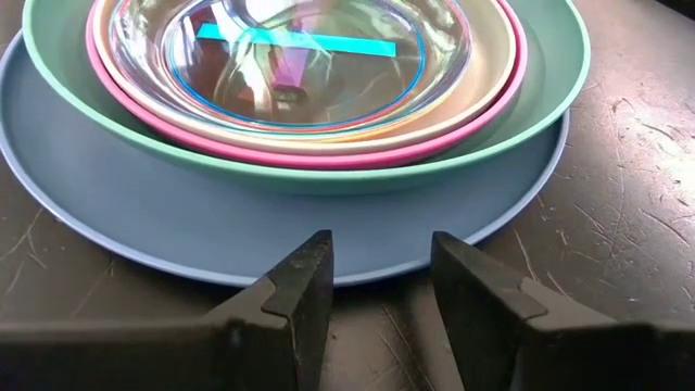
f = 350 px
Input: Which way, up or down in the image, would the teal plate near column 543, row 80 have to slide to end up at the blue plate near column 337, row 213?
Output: down
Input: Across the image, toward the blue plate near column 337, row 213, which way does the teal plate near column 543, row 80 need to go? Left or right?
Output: left
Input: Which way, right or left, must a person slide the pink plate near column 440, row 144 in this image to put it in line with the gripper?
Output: left
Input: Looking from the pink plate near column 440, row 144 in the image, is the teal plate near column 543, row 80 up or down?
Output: up
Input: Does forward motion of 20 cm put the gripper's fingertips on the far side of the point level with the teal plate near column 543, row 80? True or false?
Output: True.
